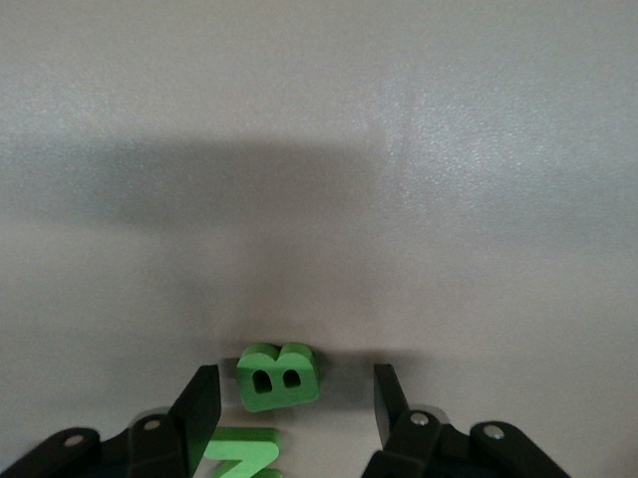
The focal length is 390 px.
The estimated depth of the spot at pixel (x=72, y=366) from the camera is 6 inches.
The distance separating the spot at pixel (x=548, y=140) and the spot at pixel (x=349, y=153) is roughly 3 inches.
The scene depth at the spot at pixel (x=317, y=208) is 6 inches.
